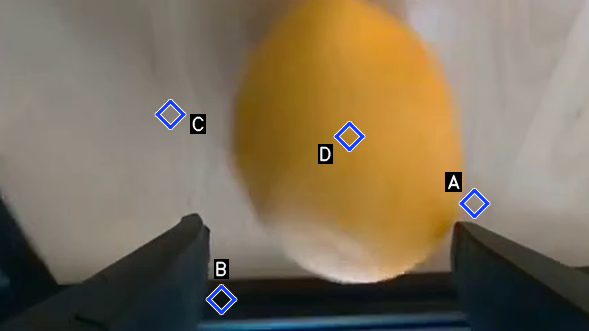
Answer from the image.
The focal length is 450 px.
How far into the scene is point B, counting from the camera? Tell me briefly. 18.6 cm from the camera.
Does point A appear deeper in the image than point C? yes
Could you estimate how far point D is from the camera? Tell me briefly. Maybe 9.1 cm.
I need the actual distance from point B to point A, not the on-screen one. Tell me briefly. Roughly 10.6 cm.
